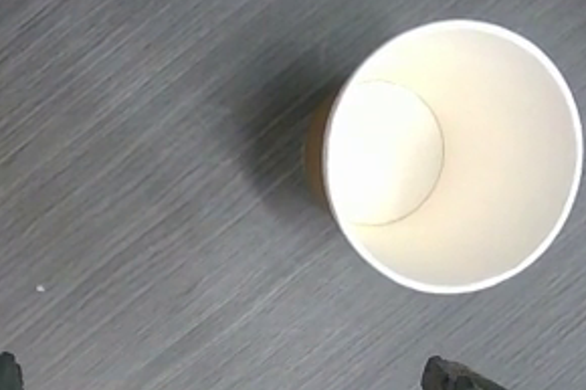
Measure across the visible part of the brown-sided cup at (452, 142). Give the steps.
Real size ≈ 8.7 cm
Edge pixels: (452, 21), (452, 294)
Size in pixels = 294 - 21 = 273 px
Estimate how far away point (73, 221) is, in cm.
33.2
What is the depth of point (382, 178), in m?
0.342
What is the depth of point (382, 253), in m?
0.289
